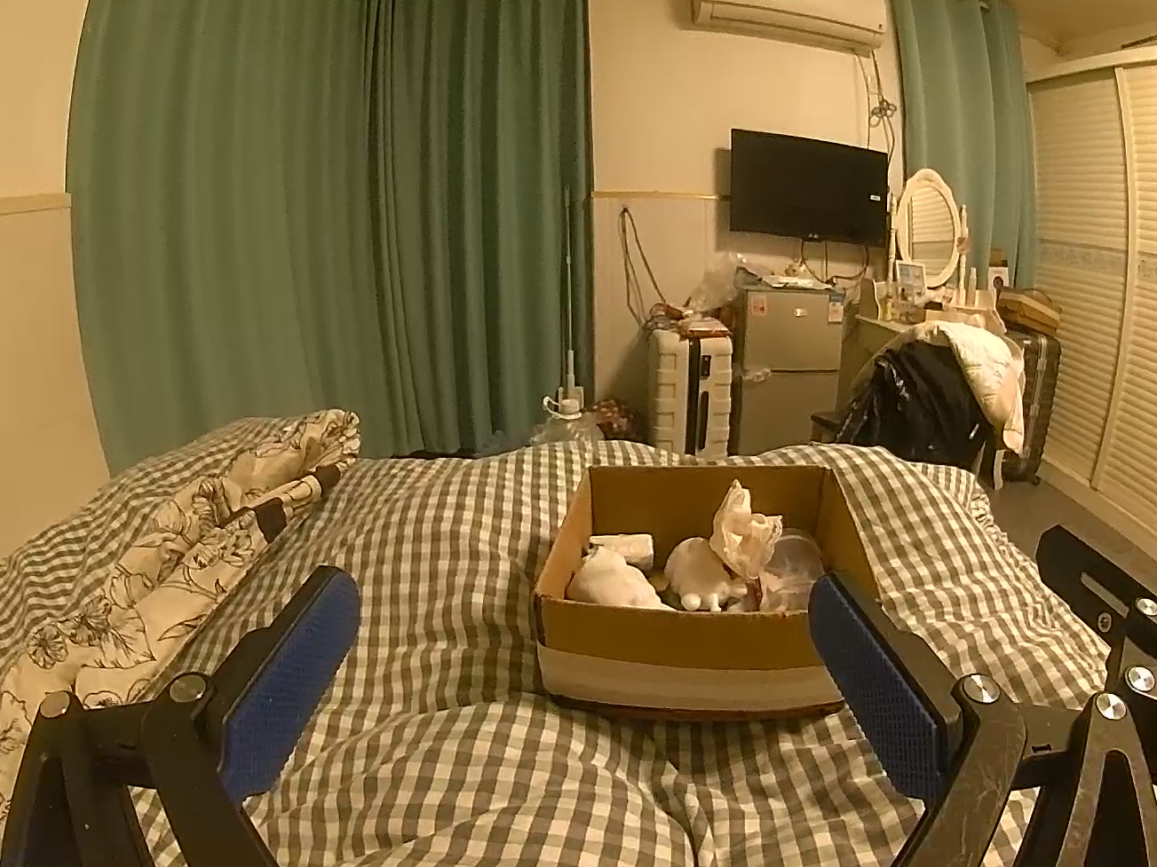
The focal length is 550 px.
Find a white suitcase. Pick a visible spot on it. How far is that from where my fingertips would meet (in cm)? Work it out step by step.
Where the fingertips would meet: at (581, 559), depth: about 13.1 cm
White suitcase: at (690, 372), depth: about 183.4 cm
Ahead = object depth - fingertip depth = 183.4 - 13.1 = 170.3 cm
Right of the fingertips: about 36.6 cm
Down from the fingertips: about -18.8 cm
Total distance = sqrt(ahead^2 + right^2 + down^2) = sqrt(170.3^2 + 36.6^2 + (-18.8)^2) = 175.2 cm
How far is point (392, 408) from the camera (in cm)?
231.7
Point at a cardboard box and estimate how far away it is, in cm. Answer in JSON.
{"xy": [670, 664], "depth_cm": 30.3}
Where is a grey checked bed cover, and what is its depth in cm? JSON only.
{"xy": [443, 812], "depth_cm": 22.7}
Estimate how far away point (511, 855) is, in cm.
19.7
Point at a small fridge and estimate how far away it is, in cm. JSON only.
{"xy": [788, 332], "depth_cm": 183.8}
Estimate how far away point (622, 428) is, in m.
2.03
